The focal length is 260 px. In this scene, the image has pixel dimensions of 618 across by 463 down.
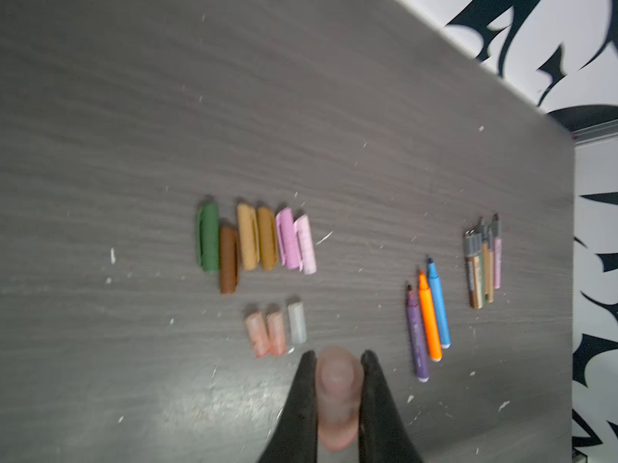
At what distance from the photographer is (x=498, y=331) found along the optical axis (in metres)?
0.431

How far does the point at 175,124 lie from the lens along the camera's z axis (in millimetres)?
243

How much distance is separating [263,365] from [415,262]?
0.755 feet

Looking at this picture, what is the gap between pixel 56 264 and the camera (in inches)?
8.43

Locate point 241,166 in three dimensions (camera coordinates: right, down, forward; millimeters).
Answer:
(-65, -62, 265)

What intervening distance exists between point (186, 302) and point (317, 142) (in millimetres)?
203

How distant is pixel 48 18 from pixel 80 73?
39mm

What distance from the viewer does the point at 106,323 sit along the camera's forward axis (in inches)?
8.86

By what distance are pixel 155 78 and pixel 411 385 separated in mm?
439

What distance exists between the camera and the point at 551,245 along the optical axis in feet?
1.700

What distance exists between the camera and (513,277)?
454mm

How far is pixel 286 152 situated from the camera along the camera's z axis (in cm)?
28.3

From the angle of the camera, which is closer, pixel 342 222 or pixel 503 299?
pixel 342 222

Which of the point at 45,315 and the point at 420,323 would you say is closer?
the point at 45,315

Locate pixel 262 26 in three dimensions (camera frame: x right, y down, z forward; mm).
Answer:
(-49, -205, 275)

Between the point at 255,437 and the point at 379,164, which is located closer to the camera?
the point at 255,437

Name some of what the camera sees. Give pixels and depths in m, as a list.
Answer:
- pale translucent pinkish pen cap [337,385]: 0.076 m

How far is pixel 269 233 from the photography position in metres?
0.263
